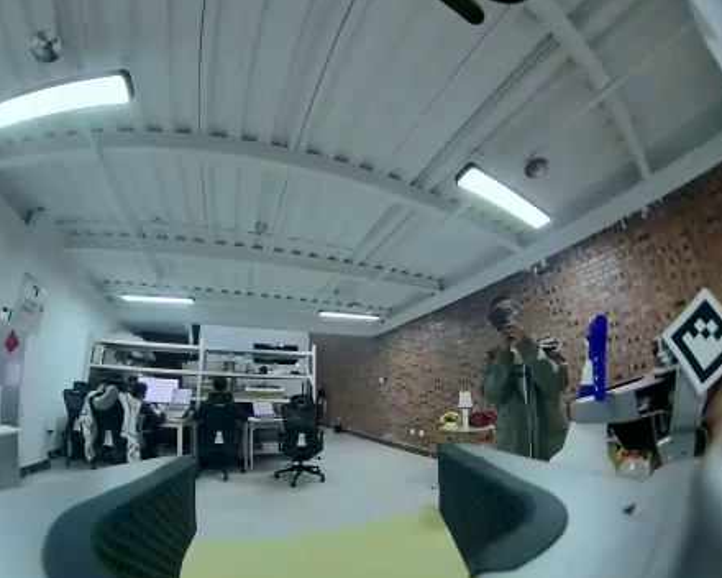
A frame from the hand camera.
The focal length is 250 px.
Report the depth value at point (171, 150).
Answer:
about 135 centimeters
Report the depth value at point (343, 472).
Answer:
about 276 centimeters
Report the depth value at point (137, 437).
Answer:
about 141 centimeters
Report the depth value at point (287, 219).
Answer:
about 249 centimeters
Report the depth value at point (192, 153).
Answer:
about 143 centimeters
Report the depth value at point (516, 240).
Answer:
about 289 centimeters
Point (343, 472) and point (137, 437): distance?
Answer:
about 254 centimeters
How far from the camera would you say point (281, 457) is?
Answer:
about 322 centimeters
